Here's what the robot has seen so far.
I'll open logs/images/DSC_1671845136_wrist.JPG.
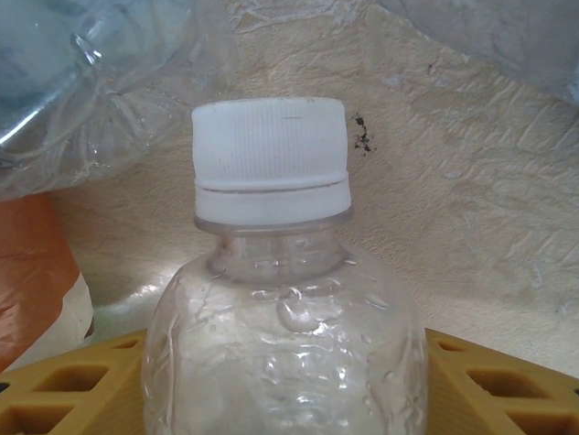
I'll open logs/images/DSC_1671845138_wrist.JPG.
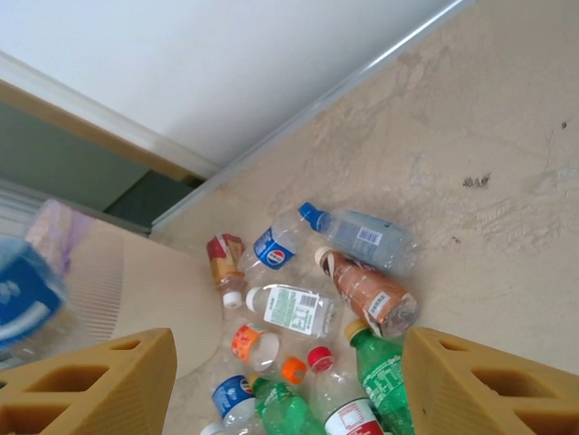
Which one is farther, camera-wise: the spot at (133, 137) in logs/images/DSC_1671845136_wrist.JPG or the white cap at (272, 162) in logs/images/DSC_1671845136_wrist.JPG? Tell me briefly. The more distant is the spot at (133, 137) in logs/images/DSC_1671845136_wrist.JPG.
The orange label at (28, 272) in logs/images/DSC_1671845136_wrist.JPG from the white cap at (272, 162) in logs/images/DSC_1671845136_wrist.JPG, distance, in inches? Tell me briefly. My estimate is 2.4 in.
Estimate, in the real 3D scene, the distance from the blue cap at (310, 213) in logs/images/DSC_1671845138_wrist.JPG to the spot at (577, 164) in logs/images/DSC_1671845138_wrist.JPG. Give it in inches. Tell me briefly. approx 12.6 in
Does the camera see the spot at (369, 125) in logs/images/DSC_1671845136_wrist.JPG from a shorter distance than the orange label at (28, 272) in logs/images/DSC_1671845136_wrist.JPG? no
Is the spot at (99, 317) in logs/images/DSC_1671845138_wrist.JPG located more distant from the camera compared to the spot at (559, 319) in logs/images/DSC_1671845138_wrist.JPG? yes
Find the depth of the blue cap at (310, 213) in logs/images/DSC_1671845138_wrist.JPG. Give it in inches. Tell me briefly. Maybe 21.4 in.
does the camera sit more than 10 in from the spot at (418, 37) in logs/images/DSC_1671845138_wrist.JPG yes
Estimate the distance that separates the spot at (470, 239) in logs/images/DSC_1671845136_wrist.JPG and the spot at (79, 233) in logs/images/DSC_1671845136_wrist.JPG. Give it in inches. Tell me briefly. Best guess: 4.8 in.
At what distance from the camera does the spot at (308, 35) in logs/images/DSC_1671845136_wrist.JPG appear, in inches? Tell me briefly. Looks like 3.7 in.
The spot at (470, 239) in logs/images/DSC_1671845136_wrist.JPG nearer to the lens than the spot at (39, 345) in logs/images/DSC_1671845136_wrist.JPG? no
